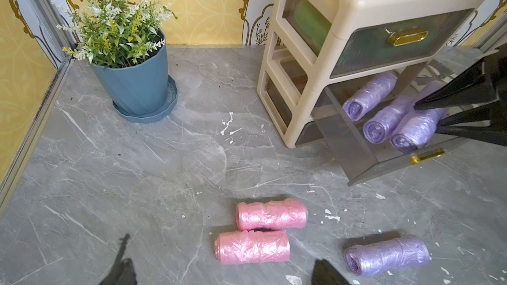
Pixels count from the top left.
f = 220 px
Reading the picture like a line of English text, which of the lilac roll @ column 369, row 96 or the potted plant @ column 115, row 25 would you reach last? the lilac roll
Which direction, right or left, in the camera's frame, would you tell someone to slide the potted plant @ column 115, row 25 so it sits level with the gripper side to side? right
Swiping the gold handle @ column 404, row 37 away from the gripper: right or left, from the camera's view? right
